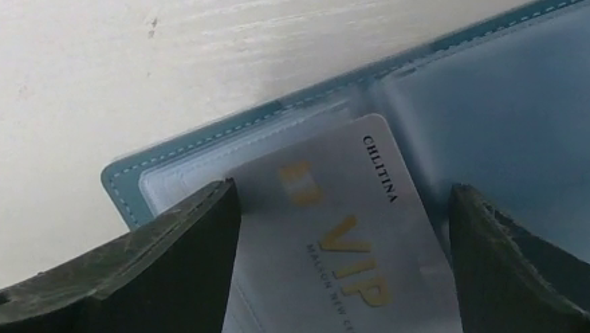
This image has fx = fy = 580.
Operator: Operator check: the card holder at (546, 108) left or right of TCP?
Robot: right
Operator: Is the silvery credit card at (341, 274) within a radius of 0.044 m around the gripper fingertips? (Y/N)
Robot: Y
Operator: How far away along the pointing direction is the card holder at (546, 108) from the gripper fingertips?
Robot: 1.0 cm
